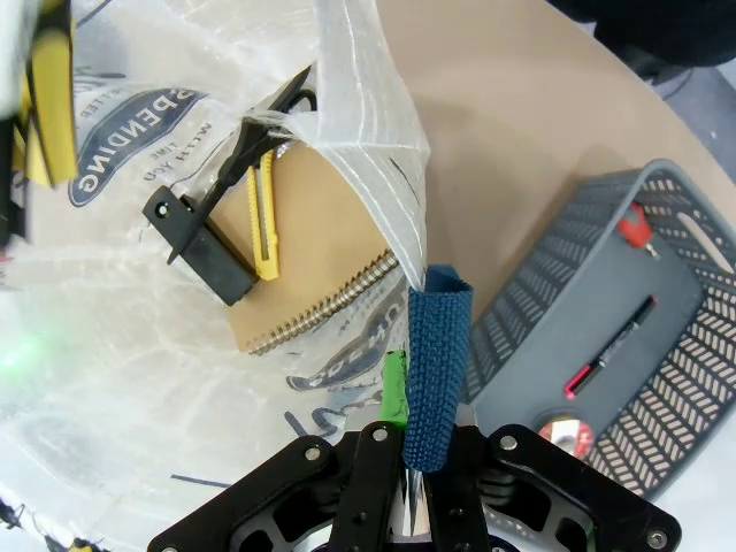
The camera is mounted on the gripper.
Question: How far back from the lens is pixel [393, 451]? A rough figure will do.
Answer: about 4 in

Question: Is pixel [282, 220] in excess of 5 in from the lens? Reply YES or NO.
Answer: YES

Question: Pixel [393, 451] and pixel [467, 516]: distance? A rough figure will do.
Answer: about 1 in

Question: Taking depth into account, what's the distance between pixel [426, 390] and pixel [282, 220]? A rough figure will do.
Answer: about 7 in

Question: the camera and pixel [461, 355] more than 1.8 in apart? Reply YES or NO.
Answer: YES

